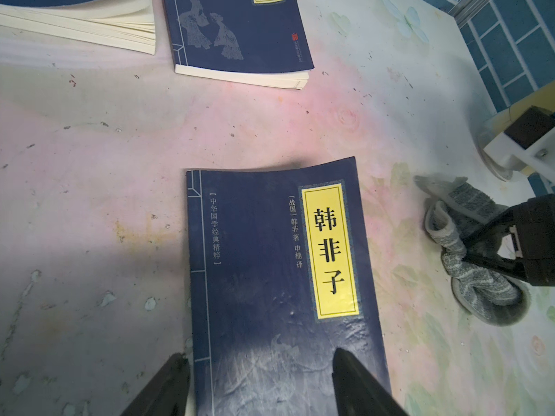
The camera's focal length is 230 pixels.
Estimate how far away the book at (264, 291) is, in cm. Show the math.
Physical size ≈ 12.6 cm
Edge pixels: (191, 298), (373, 283)
Size in pixels = √((373 - 191)² + (298 - 283)²) = 183 px
Distance = focal length × physical size / size in pixels = 230 × 12.6 / 183 = 15.8 cm
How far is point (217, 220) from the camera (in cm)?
16.5
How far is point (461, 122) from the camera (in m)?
0.38
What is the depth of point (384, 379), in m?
0.17
